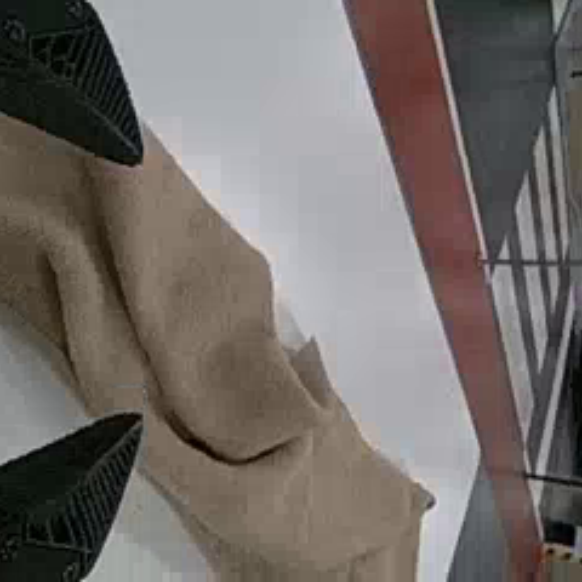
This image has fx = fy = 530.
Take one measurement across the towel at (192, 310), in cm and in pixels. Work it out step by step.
Actual size ~ 13.6 cm
Edge pixels: (87, 407), (255, 253)
Apparent size = sqrt((255 - 87)**2 + (407 - 253)**2) = 228 px
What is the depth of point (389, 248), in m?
0.576
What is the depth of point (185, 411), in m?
0.328
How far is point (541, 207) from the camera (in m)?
5.406
